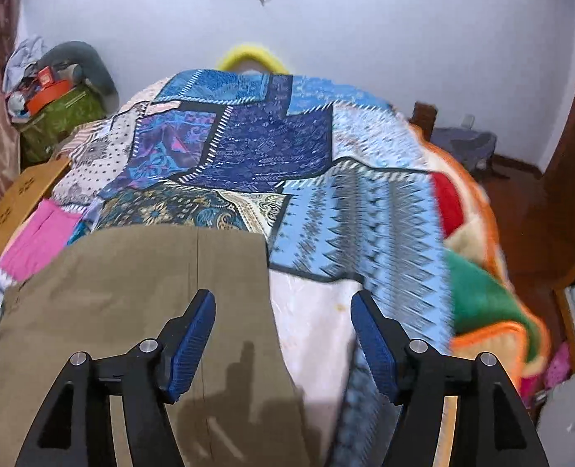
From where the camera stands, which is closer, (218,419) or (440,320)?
(218,419)

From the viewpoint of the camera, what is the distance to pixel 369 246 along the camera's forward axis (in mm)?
234

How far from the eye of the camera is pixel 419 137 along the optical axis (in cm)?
34.3

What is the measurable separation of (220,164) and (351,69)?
1.10 m

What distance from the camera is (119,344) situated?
0.485ft

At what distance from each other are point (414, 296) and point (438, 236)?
7.2 centimetres

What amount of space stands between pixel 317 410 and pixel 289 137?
0.36 meters

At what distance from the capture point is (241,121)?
17.63 inches

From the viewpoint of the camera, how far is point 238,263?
21.8cm

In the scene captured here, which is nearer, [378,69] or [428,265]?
[428,265]

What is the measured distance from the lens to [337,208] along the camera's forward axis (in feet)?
0.86

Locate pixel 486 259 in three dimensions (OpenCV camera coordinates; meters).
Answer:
(0.200, 0.026, 0.199)

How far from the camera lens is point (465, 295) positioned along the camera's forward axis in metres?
0.19

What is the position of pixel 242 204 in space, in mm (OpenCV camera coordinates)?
(-48, -31, 267)

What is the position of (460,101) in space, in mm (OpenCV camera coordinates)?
(1007, -758, 1089)

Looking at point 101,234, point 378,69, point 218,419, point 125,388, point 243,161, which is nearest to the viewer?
point 125,388

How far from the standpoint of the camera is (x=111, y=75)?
1083mm

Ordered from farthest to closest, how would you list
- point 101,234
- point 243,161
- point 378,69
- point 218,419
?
1. point 378,69
2. point 243,161
3. point 101,234
4. point 218,419

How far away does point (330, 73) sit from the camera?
1124 millimetres

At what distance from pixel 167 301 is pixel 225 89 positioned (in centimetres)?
49.4

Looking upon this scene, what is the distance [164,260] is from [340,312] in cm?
15.5

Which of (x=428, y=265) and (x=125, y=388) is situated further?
(x=428, y=265)

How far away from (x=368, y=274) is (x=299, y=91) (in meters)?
0.40
